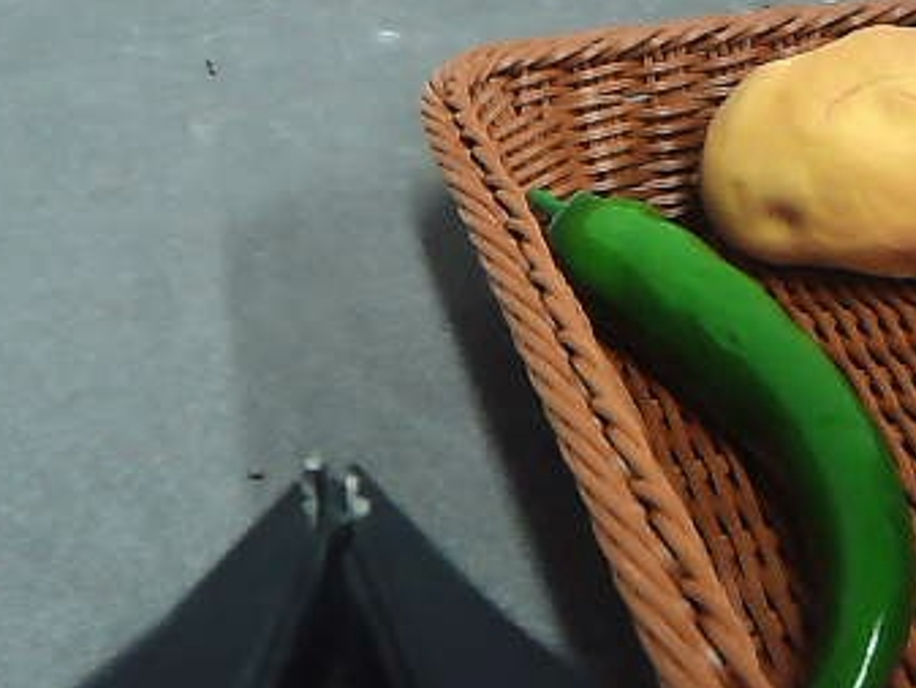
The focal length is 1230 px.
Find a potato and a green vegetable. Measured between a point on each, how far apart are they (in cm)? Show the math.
Potato: pixel (890, 148), depth ≈ 29.9 cm
Green vegetable: pixel (708, 330), depth ≈ 27.7 cm
Difference across the image ≈ 6.6 cm
Depth difference = 29.9 - 27.7 = 2.2 cm
Distance = √(difference across the image² + depth difference²) = √(6.6² + 2.2²) = 7.0 cm
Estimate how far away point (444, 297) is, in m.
0.367
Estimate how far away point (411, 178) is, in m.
0.428
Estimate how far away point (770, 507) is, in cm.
26.9
